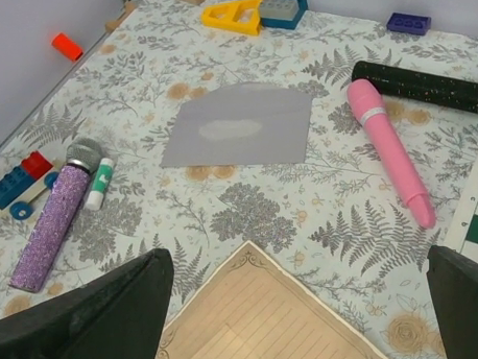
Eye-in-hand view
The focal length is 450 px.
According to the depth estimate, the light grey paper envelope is 68.7 cm from the camera.
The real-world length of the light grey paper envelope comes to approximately 21.7 cm.
